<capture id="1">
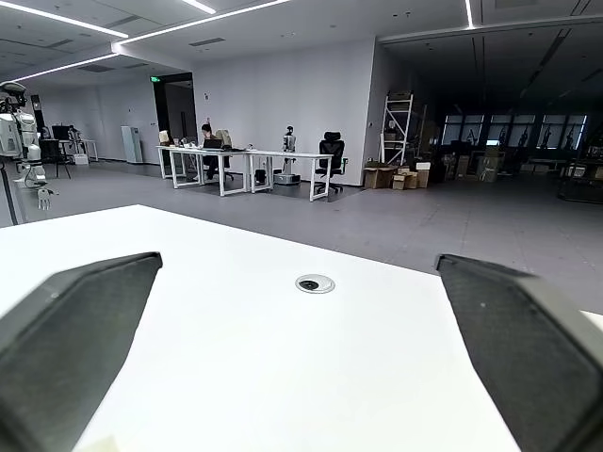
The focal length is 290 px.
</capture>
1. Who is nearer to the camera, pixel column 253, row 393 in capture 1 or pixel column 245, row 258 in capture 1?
Pixel column 253, row 393 in capture 1.
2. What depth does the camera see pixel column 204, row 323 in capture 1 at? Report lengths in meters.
0.337 m.
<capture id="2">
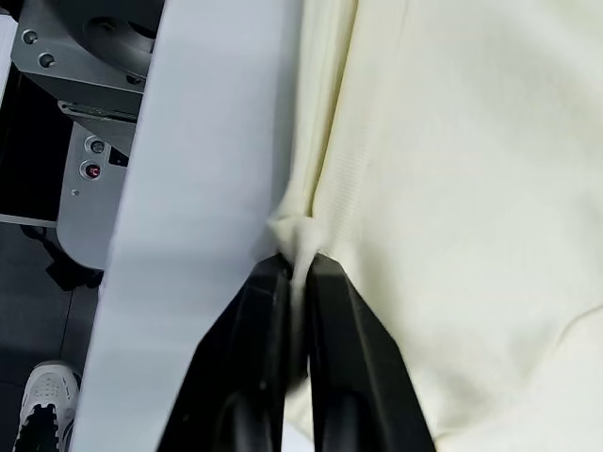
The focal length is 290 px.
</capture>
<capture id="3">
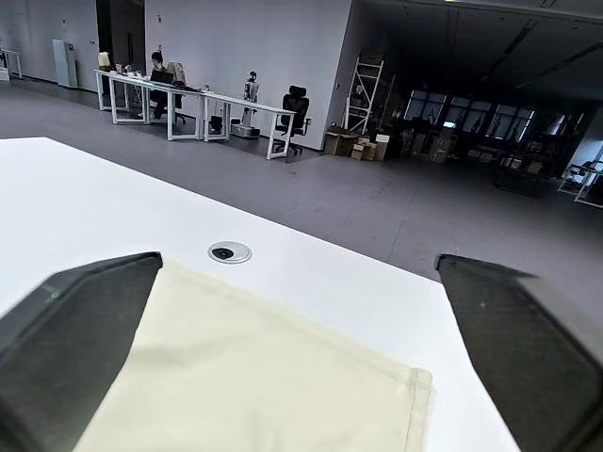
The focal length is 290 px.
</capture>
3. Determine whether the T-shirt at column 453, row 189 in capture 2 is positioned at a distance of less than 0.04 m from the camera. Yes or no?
No.
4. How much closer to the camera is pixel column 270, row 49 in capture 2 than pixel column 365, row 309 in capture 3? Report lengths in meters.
0.242 m.
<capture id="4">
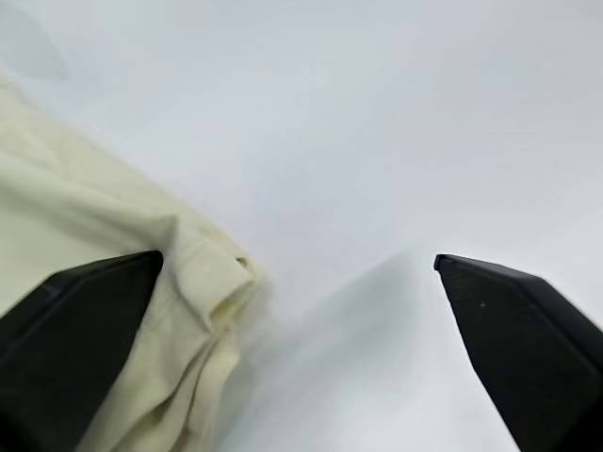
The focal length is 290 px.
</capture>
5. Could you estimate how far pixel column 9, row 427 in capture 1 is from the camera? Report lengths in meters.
0.046 m.
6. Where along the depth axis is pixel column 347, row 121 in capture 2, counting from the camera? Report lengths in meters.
0.092 m.
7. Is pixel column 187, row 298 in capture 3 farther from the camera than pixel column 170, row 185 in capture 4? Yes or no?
Yes.
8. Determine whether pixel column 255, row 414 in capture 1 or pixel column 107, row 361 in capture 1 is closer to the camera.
Pixel column 107, row 361 in capture 1.
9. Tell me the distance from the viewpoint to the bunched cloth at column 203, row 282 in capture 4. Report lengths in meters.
0.085 m.
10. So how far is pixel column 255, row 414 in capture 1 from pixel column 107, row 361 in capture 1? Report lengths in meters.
0.185 m.
